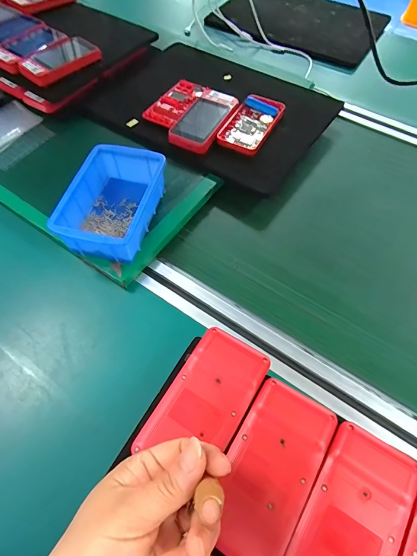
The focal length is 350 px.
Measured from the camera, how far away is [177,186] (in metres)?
0.488

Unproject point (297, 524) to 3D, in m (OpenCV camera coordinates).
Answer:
(0.061, 0.169, 0.237)

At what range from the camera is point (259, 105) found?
0.540 m

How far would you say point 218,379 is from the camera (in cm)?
28.2

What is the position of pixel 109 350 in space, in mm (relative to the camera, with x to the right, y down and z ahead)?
(-210, 153, 730)

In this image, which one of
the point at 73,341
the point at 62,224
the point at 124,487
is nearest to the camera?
the point at 124,487

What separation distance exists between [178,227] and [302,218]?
0.186 m

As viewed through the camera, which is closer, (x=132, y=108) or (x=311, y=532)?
(x=311, y=532)

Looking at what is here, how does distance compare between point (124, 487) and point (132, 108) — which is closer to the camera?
point (124, 487)

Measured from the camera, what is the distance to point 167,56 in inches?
25.98

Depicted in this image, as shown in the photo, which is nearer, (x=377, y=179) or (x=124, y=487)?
(x=124, y=487)

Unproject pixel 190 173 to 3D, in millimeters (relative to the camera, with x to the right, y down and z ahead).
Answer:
(-26, -150, 497)

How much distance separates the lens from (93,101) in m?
0.575

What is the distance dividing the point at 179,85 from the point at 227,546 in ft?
2.031

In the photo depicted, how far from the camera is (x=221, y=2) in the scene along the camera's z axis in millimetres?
761

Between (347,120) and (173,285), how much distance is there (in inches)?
16.71

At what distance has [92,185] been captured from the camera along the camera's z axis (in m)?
0.451

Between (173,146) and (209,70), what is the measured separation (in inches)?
8.39

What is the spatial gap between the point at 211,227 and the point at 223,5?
2.026ft

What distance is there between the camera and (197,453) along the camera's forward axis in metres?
0.193

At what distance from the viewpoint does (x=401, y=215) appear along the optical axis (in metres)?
0.548

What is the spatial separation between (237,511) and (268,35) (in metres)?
0.851

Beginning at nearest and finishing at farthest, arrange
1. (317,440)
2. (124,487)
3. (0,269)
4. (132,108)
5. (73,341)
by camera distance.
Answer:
(124,487) < (317,440) < (0,269) < (132,108) < (73,341)
